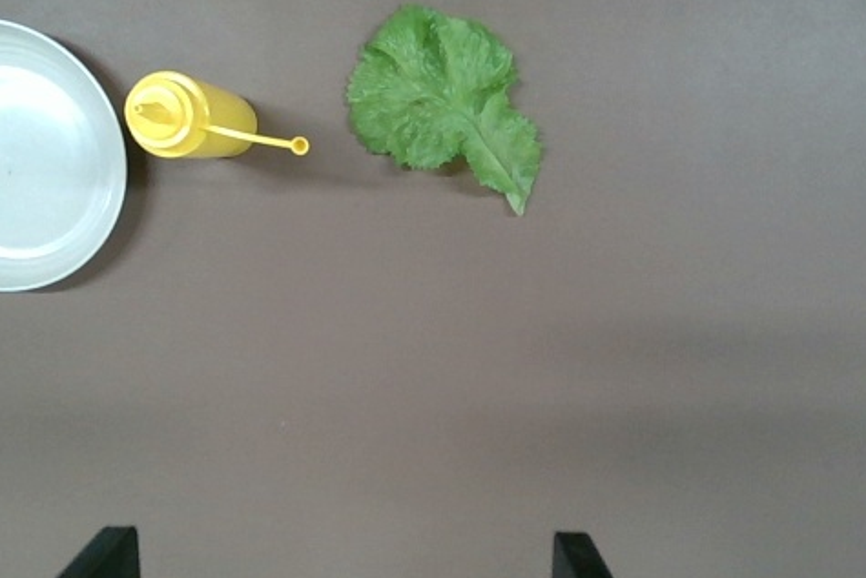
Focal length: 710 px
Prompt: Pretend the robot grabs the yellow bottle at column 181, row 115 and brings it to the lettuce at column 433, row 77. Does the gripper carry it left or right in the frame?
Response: right

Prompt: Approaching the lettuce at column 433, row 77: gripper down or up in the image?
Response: up

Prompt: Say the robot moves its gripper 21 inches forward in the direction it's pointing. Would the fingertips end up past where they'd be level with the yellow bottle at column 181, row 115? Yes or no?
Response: yes

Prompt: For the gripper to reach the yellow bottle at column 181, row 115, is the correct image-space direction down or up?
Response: up

